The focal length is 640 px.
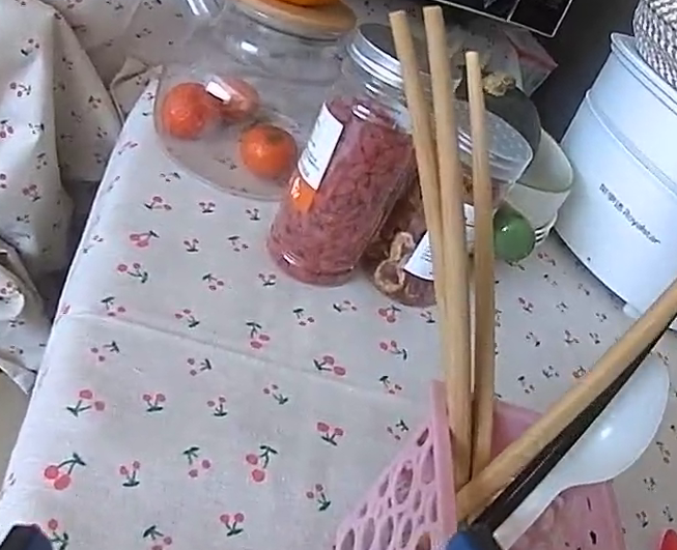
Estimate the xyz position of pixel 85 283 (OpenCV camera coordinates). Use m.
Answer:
(-0.131, 0.002, 0.316)

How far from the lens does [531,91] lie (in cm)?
80.4

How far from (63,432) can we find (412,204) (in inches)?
8.85

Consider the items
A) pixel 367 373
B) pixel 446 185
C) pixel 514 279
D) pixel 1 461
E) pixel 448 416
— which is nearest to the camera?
pixel 446 185

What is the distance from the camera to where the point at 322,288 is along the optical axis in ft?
1.25

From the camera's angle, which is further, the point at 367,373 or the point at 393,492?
the point at 367,373

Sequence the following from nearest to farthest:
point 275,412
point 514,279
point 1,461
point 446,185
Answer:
point 446,185, point 275,412, point 514,279, point 1,461

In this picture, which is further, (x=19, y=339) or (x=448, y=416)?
(x=19, y=339)

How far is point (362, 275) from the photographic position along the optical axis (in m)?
0.40

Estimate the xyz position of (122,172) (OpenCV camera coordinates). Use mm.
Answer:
(-137, -69, 393)

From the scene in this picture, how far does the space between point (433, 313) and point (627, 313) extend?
0.22 meters

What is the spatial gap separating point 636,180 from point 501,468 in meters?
0.34

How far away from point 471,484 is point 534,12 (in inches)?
21.72

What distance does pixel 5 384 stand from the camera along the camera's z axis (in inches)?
22.95

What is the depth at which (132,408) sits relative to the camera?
0.27 m

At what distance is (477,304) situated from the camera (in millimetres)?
202

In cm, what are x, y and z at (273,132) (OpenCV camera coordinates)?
(-4.1, -9.5, 41.4)

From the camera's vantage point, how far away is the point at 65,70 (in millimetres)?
443

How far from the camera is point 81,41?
1.477 ft

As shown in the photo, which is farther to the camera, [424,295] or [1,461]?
[1,461]

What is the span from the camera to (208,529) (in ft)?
0.80

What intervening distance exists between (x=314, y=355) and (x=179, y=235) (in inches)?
4.23

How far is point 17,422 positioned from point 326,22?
0.47 meters
